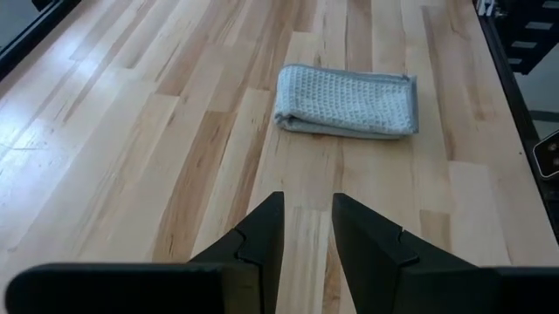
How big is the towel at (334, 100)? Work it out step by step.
True span ≈ 19.5 cm
Edges: (276, 95), (417, 109)
Span in the image = √((417 − 276)² + (109 − 95)²) = 142 px
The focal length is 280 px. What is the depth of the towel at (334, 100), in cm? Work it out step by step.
Depth = focal length × true span / span in the image = 280 × 19.5 / 142 = 38.5 cm
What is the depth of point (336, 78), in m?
0.432
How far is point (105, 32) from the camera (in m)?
0.515
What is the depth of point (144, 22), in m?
0.538
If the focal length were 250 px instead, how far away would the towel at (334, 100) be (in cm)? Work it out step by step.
Depth = focal length × true span / span in the image = 250 × 19.5 / 142 = 34.3 cm
